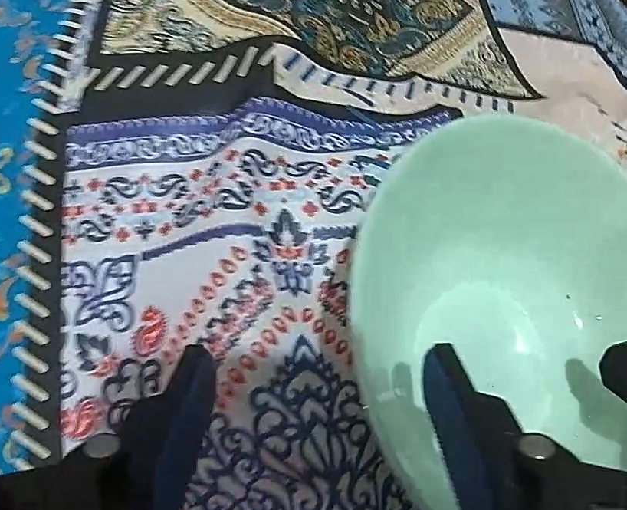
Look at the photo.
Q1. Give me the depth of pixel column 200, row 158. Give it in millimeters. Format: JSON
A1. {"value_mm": 168}

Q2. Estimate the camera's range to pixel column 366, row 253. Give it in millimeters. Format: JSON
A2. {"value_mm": 113}

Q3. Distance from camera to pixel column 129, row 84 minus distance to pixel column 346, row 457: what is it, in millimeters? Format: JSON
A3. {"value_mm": 45}

